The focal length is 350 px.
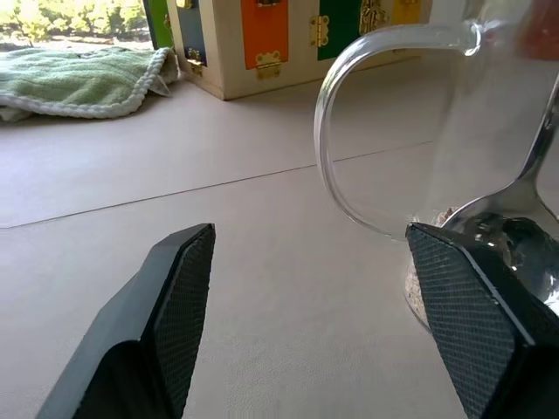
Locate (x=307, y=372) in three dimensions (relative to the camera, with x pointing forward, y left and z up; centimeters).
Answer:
(12.5, -1.0, -5.9)

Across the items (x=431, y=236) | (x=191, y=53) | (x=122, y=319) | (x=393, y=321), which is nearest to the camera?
(x=122, y=319)

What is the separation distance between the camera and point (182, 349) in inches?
2.83

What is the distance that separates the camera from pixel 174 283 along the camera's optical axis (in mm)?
69

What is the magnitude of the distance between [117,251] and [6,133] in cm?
22.3

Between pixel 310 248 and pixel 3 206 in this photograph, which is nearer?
pixel 310 248

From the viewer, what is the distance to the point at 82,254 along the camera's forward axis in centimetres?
17.5

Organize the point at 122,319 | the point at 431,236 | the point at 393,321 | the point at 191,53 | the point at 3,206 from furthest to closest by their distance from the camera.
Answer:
the point at 191,53 > the point at 3,206 > the point at 393,321 > the point at 431,236 > the point at 122,319

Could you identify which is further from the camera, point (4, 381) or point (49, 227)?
point (49, 227)

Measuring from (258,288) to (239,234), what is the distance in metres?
0.038

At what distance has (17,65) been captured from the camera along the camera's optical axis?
1.113ft

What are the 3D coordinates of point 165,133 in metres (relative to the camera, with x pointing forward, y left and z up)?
(0.290, 0.097, 0.066)

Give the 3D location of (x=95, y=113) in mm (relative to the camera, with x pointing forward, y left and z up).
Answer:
(319, 173, 92)

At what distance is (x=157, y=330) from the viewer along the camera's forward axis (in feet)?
0.198

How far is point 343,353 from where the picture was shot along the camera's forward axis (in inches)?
5.12

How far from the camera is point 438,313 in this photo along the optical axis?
0.086 m

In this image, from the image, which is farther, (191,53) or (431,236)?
(191,53)

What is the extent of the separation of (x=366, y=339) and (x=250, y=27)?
295mm

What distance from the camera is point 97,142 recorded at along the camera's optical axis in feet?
0.924

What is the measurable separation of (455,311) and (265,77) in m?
0.326

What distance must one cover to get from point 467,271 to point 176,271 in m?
0.061

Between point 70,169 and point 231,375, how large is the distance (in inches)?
7.87

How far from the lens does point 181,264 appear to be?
0.074 m
